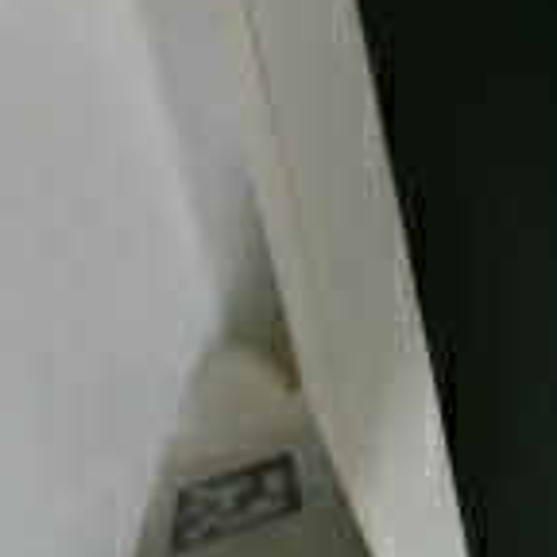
the spot at (x=481, y=25) distance to camera (inches) ... 6.3
depth reading for the spot at (x=396, y=377) (inches) ... 5.4
depth reading for the spot at (x=226, y=36) (inches) ... 4.9
depth to the spot at (x=245, y=168) (inches) ... 6.0
the spot at (x=555, y=295) distance to camera (inches) ... 6.8
